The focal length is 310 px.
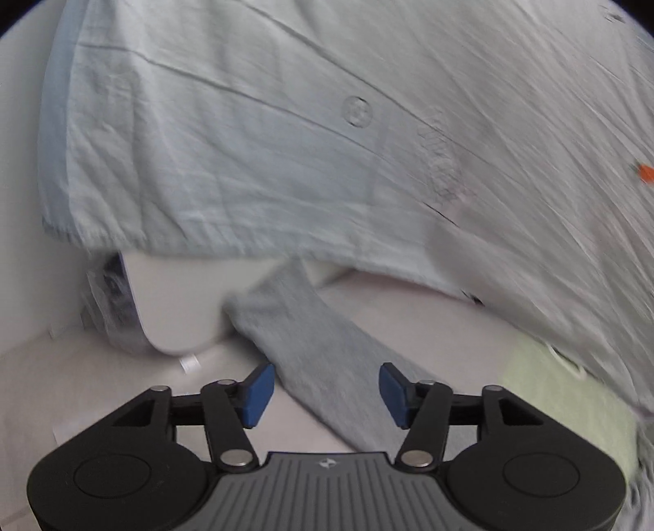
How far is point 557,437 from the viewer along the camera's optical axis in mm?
54

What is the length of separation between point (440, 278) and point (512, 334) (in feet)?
0.45

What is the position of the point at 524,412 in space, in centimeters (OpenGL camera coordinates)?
(5.9, -3.4, -7.2)

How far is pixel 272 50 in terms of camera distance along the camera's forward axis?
13.2cm

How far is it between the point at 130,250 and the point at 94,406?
133 millimetres

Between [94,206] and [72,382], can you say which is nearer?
[94,206]

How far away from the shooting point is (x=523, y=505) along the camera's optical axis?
38mm

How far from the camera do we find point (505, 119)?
26.0 centimetres

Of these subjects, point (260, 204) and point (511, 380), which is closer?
point (260, 204)

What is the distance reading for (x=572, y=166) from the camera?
0.864 feet

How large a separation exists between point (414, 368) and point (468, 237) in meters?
0.18

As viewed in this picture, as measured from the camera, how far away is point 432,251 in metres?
0.36

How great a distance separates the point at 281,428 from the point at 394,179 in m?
0.26

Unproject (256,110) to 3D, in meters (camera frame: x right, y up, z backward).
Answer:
(-0.040, 0.109, -0.151)

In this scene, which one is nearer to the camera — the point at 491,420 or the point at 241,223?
the point at 491,420

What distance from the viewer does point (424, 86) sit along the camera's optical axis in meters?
0.25

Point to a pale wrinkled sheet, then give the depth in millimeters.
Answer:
(286, 143), 183 millimeters

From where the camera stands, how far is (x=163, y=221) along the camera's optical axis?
0.14 m
